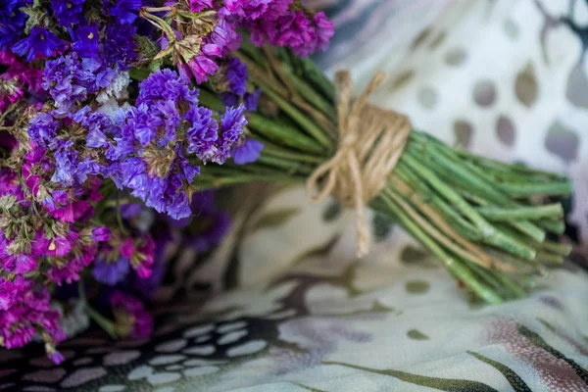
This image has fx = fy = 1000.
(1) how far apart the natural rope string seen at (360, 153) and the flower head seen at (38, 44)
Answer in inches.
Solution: Roughly 4.5 in
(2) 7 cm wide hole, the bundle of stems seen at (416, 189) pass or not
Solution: Yes
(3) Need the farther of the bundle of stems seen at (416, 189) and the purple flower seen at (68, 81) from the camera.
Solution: The bundle of stems
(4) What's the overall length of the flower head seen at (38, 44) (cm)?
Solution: Roughly 1.3 cm
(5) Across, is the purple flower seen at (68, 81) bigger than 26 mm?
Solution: No
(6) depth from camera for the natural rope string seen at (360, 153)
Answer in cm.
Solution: Roughly 32.7 cm
